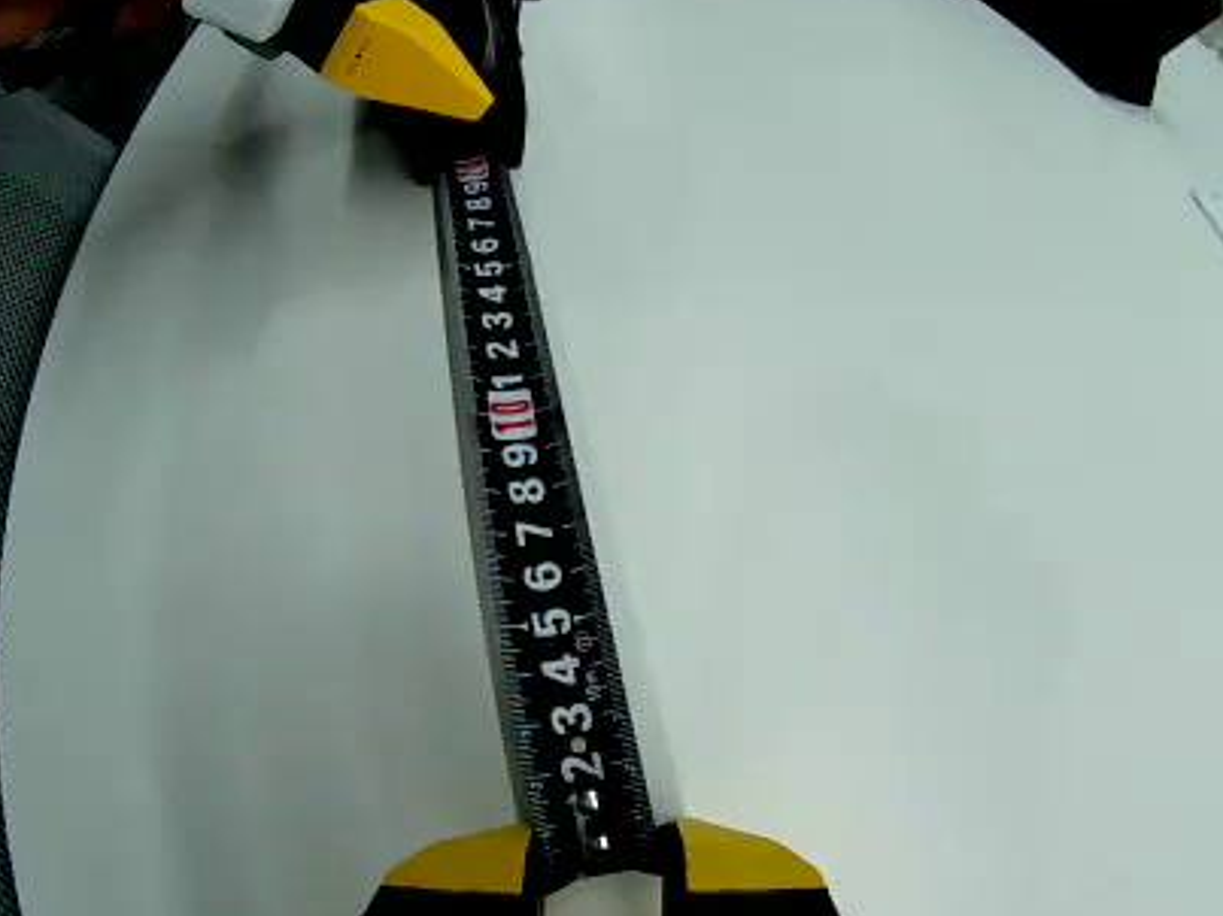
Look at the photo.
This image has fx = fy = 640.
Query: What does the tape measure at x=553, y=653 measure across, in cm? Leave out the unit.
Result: 2.2
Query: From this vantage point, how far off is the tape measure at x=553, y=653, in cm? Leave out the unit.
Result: 12.0
